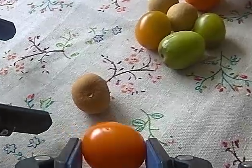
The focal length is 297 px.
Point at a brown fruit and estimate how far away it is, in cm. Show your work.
Pixel: (90, 94)
Edges: (84, 74), (96, 115)
Size in pixels = sqrt((96 - 84)^2 + (115 - 74)^2) = 43 px
Physical size: about 2.9 cm
Depth = focal length * physical size / size in pixels = 297 * 2.9 / 43 = 20.0 cm
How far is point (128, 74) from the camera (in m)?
0.226
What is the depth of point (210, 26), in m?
0.217
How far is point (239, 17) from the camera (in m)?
0.245
